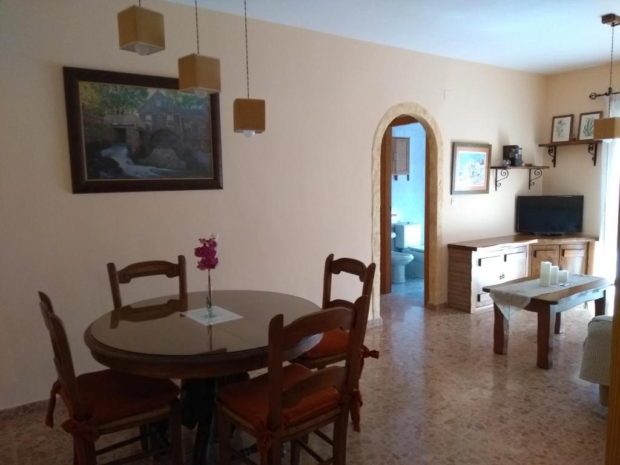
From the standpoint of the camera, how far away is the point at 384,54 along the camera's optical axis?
4340 mm

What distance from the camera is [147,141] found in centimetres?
312

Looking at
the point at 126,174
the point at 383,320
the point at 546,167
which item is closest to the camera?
the point at 126,174

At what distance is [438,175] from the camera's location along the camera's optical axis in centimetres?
486

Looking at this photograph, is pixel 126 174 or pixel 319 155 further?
pixel 319 155

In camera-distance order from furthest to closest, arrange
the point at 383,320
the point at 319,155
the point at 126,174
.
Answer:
the point at 383,320 → the point at 319,155 → the point at 126,174

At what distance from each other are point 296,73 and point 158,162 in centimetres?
138

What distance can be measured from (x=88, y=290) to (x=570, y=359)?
3.60 meters

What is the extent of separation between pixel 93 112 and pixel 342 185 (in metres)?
2.10

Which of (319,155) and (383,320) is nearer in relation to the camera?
(319,155)

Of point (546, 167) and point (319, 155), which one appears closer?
point (319, 155)

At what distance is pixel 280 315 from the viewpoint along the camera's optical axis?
1.62 m

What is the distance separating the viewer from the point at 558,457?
237 cm

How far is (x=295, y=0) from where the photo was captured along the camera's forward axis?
3189mm

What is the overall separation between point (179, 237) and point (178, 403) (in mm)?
1497

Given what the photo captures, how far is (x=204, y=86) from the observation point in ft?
6.83

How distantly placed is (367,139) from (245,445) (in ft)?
9.26

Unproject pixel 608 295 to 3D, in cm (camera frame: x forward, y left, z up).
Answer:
(443, -285, -60)

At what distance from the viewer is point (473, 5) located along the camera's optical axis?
3381 mm

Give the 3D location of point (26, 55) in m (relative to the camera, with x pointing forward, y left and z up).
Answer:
(2.74, 1.67, 1.04)

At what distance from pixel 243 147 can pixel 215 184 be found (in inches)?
14.7

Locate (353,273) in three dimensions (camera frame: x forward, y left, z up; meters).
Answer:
(2.81, -0.27, -0.25)

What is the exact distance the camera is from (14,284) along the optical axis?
2799 millimetres
